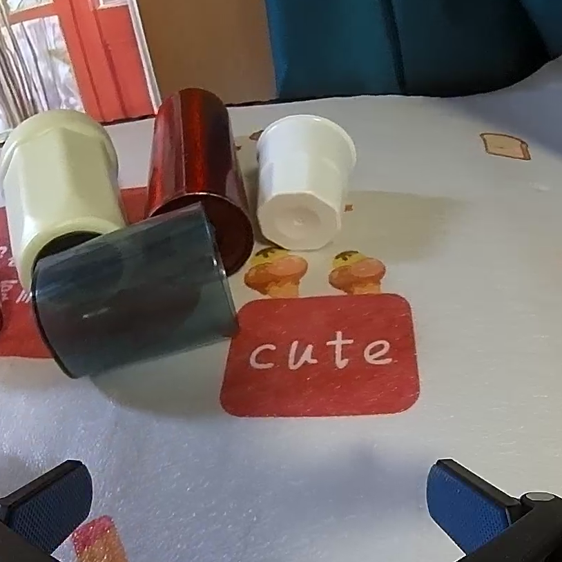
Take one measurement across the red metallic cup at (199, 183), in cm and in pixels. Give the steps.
True size ≈ 5.6 cm
Opposite edges: (147, 195), (240, 174)
Size in the image = √((240 - 147)² + (195 - 174)²) = 95 px
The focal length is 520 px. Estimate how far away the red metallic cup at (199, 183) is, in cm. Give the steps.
Depth = focal length × true size / size in the image = 520 × 5.6 / 95 = 30.7 cm
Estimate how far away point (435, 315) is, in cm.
25.5
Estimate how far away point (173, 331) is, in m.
0.238
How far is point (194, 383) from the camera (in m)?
0.248
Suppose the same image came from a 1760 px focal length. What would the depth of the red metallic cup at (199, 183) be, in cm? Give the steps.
Depth = focal length × true size / size in the image = 1760 × 5.6 / 95 = 103.7 cm
